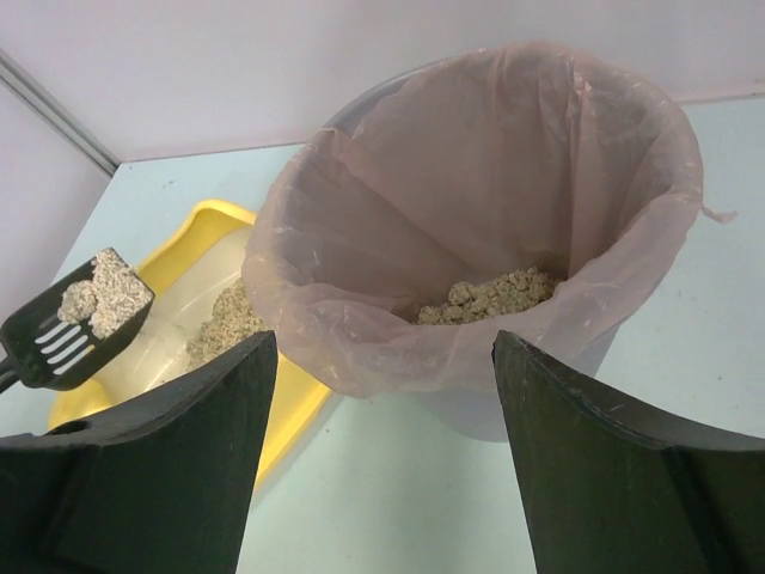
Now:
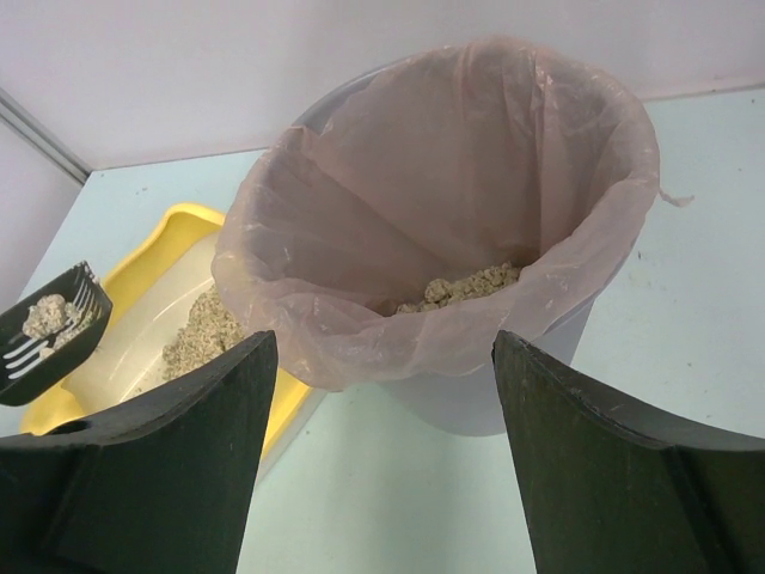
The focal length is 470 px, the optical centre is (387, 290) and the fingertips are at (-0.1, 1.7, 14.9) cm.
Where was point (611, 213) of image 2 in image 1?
[652, 230]
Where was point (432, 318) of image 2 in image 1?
[465, 332]
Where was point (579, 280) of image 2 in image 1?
[617, 299]
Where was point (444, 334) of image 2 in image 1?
[478, 349]
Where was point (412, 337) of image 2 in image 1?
[444, 350]
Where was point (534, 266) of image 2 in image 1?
[571, 282]
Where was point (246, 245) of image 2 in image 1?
[277, 249]
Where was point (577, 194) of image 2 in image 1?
[612, 204]
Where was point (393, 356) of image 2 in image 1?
[424, 368]
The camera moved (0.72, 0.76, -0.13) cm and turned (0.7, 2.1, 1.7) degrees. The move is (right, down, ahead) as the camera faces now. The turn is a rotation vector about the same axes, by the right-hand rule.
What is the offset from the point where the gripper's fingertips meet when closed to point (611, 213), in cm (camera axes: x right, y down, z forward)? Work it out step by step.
In image 1: (652, 230)
Lens distortion: small
Without the rotation = (652, 230) rotated by (-0.7, -2.1, -1.7) degrees = (628, 230)
Disparity in x = 628 - 611 = 17 px
Pixels from centre = 628 - 387 = 241 px
Depth = (focal length × move right - pixels from centre × move ahead) / disparity = (470 × 0.72 - 241 × (-0.13)) / 17 = (338.4 - (-31.33)) / 17 = 369.73 / 17 = 21.7 cm
Right of the camera ≈ 10.5 cm
Down from the camera ≈ -3.6 cm
From the fingertips = (right, down, depth) - fingertips = (10.5, -3.6, 21.7) - (-0.1, 1.7, 14.9) = (10.6, -5.3, 6.8) cm
Between the fingers? no
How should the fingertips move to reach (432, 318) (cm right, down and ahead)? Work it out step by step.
In image 1: (465, 332)
Lens distortion: small
Without the rotation = (465, 332) rotated by (-0.7, -2.1, -1.7) degrees = (449, 335)
Disparity in x = 449 - 432 = 17 px
Pixels from centre = 449 - 387 = 62 px
Depth = (focal length × move right - pixels from centre × move ahead) / disparity = (470 × 0.72 - 62 × (-0.13)) / 17 = (338.4 - (-8.06)) / 17 = 346.46 / 17 = 20.4 cm
Right of the camera = (x - centre x) × depth / focal length = (432 - 387) × 20.4 / 470 = 2.0 cm
Down from the camera = (y - centre y) × depth / focal length = (318 - 290) × 20.4 / 470 = 1.2 cm
From the fingertips = (right, down, depth) - fingertips = (2.0, 1.2, 20.4) - (-0.1, 1.7, 14.9) = (2.1, -0.5, 5.5) cm
Between the fingers? no
